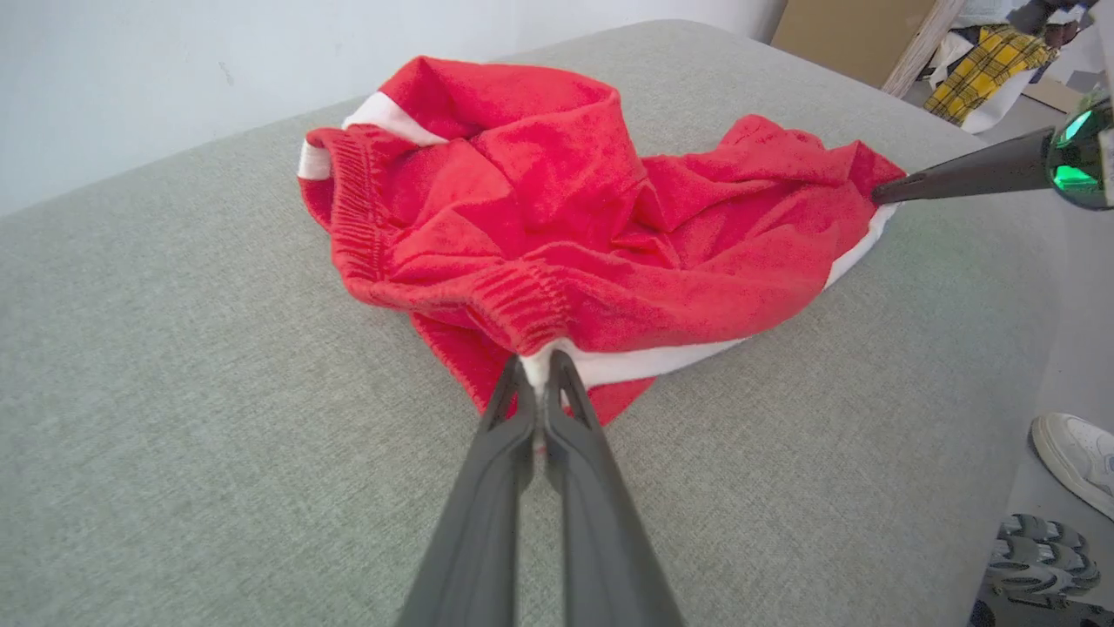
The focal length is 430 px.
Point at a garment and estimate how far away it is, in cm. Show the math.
Location: (640, 236)
Endpoints: (302, 188), (804, 306)
Apparent size = sqrt((804 - 302)^2 + (306 - 188)^2) = 516 px
Actual size: about 24.2 cm
Depth = focal length * actual size / apparent size = 430 * 24.2 / 516 = 20.2 cm
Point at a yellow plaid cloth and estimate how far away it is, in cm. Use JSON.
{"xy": [1007, 53], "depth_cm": 83.9}
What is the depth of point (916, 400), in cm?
19.6
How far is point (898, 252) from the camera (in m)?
0.258
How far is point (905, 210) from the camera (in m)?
0.285
